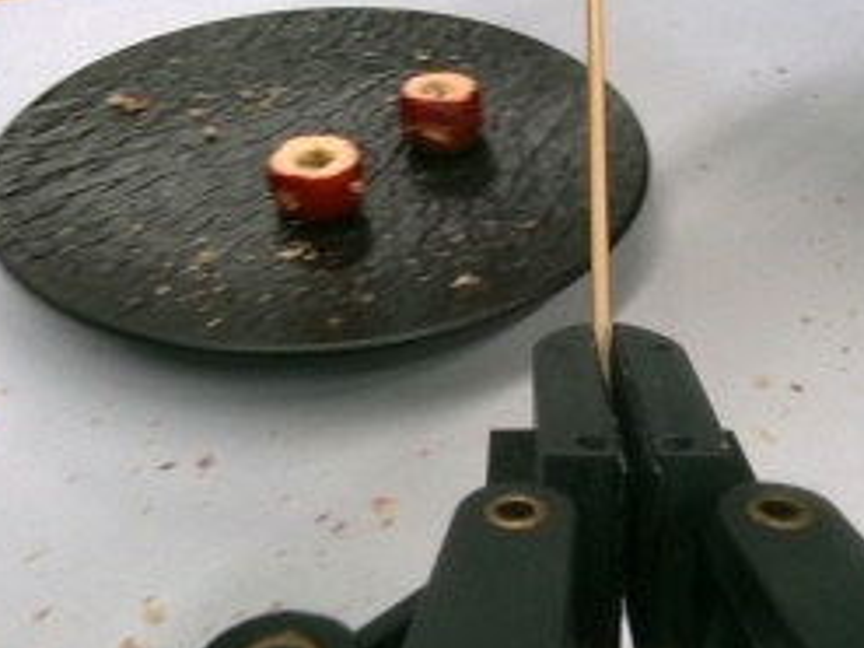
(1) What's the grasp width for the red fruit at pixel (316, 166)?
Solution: About 2.7 cm
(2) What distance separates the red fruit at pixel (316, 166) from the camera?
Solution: About 24.0 cm
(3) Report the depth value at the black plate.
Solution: About 22.3 cm
